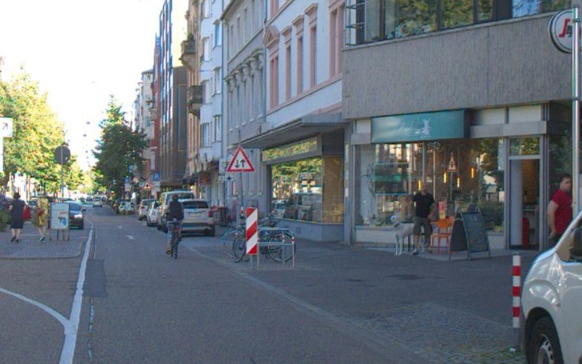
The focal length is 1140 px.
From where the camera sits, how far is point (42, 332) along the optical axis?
1247 centimetres

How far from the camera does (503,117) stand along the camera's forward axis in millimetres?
29475

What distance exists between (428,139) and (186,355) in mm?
24273

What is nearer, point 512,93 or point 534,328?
point 534,328

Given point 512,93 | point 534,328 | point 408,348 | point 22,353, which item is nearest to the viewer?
point 534,328

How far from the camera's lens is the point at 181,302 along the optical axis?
651 inches

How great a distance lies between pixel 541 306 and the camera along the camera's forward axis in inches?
353

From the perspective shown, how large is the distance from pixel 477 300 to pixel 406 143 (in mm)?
17944

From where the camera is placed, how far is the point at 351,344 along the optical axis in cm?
1198

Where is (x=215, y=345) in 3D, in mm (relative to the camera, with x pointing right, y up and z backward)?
(-775, -1605, -11725)

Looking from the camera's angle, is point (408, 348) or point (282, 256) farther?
point (282, 256)

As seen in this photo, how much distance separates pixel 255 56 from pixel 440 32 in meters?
24.8

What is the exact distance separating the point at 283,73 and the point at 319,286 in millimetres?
28534

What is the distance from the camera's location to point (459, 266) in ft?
76.9

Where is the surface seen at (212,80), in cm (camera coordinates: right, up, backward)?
(-508, 629, -7407)

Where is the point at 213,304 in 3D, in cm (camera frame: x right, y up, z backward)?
(-111, -167, -1632)

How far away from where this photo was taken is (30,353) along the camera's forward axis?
10.9 meters

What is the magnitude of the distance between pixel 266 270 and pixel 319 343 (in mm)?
12323

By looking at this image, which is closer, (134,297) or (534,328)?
(534,328)

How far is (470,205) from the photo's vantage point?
3076cm

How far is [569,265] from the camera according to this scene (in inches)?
326

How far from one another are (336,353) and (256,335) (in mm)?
1578

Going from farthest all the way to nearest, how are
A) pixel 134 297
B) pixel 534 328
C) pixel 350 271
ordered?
pixel 350 271 > pixel 134 297 > pixel 534 328
